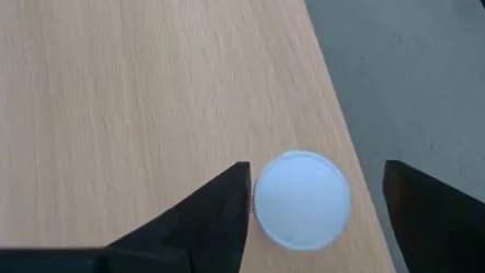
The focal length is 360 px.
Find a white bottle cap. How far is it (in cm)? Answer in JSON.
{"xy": [303, 199], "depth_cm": 10.3}
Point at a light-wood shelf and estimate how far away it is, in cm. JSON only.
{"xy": [93, 56], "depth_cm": 16.8}
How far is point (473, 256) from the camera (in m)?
0.06
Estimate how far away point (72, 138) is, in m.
0.15
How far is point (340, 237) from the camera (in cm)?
15.5
